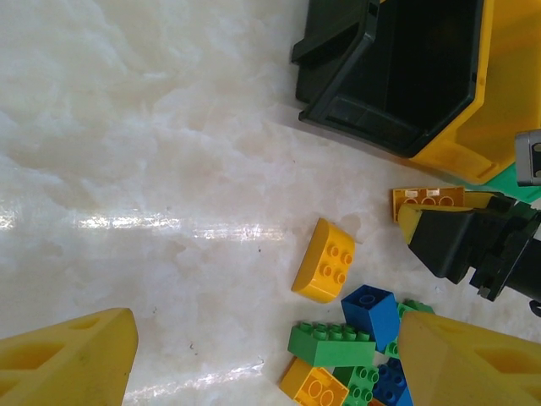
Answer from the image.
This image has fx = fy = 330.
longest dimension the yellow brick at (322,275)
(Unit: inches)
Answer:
Roughly 2.3in.
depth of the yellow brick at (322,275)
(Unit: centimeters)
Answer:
About 25.1cm from the camera.
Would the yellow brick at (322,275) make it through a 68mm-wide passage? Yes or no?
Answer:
Yes.
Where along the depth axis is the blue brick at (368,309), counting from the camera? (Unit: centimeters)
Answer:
It's 26.5cm away.
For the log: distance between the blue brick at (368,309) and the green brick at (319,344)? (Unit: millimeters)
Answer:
I'd say 55mm.
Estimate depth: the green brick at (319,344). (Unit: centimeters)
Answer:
Roughly 23.7cm.
